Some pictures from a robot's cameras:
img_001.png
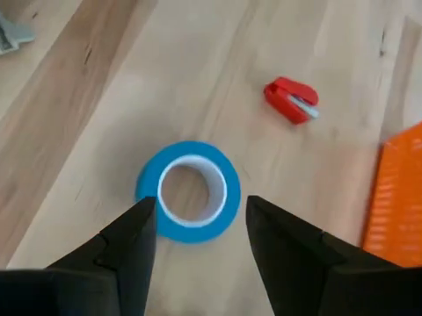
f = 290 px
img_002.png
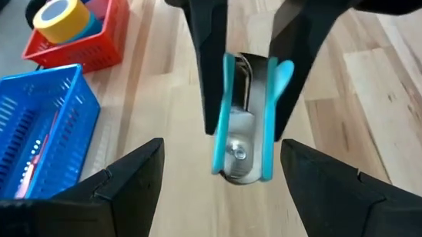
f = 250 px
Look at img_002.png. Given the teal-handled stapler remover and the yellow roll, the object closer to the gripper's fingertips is the teal-handled stapler remover.
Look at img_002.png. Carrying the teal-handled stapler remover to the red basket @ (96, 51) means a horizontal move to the left in the frame.
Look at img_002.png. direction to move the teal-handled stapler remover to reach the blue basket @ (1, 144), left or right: left
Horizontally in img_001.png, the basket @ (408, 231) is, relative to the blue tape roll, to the right.
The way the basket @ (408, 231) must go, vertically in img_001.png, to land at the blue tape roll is up.
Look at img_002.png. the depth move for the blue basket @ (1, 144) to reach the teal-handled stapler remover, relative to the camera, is closer
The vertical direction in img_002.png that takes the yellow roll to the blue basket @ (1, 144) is down.
